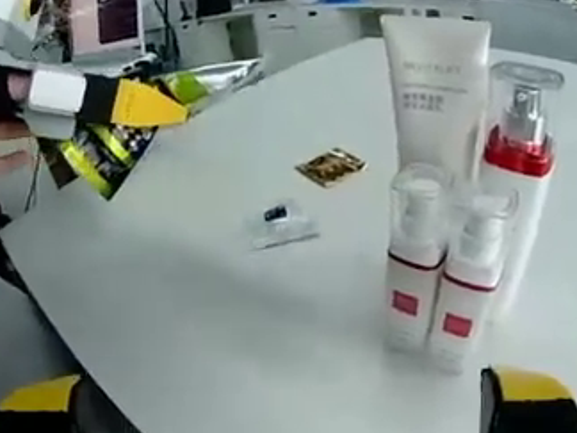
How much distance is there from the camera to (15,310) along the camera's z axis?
0.285m

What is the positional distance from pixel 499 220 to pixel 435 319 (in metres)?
0.069

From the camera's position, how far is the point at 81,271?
1.100 ft

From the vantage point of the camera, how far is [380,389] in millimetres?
202

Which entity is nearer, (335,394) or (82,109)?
(82,109)

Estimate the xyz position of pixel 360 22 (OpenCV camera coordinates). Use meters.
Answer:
(0.561, -1.498, 2.583)

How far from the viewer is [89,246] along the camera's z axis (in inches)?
14.55

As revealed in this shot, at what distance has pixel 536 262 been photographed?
0.842 ft

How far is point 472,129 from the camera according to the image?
181 mm

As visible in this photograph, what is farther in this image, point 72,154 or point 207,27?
point 207,27

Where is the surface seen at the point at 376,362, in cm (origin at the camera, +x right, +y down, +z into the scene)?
(5.5, 9.2, 21.8)

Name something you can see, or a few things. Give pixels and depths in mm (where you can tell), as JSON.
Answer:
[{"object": "table", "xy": [251, 357], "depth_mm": 236}, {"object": "small gold foil packet", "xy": [332, 164], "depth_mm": 432}, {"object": "sachet", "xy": [100, 152], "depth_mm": 207}, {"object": "red collar", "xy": [519, 155], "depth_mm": 160}, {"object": "tall white squeeze tube", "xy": [433, 89], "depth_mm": 182}, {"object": "small clear packet", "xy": [284, 220]}]

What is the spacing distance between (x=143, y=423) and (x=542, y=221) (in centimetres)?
36.5

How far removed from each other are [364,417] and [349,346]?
0.173ft

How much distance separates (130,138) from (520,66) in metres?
0.227

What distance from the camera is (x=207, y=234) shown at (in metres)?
0.357

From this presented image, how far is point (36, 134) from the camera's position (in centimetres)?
17.8

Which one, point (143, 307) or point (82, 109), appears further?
point (143, 307)
